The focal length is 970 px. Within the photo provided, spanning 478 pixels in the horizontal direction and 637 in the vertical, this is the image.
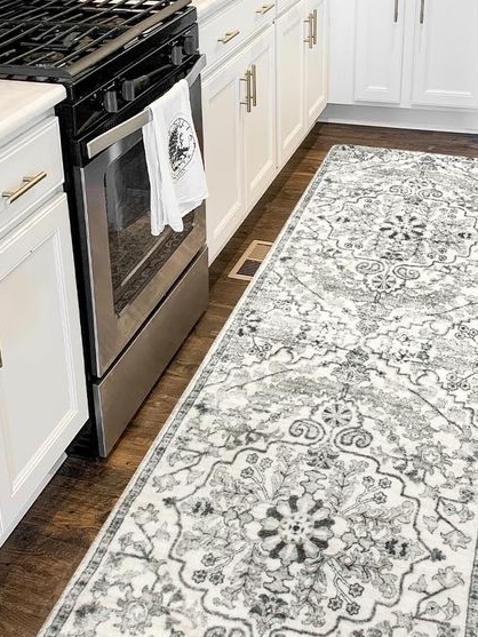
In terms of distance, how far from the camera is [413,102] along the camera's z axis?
14.5 ft

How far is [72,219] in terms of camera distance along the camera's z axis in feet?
6.79

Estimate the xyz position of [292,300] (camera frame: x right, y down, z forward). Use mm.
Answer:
(166, -58, 3067)

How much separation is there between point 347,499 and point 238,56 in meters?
1.53

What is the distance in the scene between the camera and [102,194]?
2122 millimetres

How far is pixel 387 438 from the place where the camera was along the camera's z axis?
2420 mm

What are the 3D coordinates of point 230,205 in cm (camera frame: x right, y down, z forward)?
(-3, -37, 319)

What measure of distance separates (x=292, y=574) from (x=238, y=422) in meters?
0.55

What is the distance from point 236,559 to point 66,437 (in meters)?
0.47

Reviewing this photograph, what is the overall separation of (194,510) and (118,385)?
38cm

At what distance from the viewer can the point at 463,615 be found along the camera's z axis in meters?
1.91

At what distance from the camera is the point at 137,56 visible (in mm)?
2216

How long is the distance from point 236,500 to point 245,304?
0.96 m

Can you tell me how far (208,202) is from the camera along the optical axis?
2.97 meters

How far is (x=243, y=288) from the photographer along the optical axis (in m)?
3.19

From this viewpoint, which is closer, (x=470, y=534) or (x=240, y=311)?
(x=470, y=534)

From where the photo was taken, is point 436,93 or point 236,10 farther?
point 436,93

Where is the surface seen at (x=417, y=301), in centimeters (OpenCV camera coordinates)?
(55, -5, 305)

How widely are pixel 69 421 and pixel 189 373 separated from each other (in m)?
0.60

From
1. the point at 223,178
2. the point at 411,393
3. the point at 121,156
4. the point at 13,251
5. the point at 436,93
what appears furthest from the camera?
the point at 436,93

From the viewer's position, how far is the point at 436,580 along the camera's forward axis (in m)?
1.99

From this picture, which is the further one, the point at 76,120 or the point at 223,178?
the point at 223,178

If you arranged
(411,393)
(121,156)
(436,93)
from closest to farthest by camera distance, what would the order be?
(121,156), (411,393), (436,93)
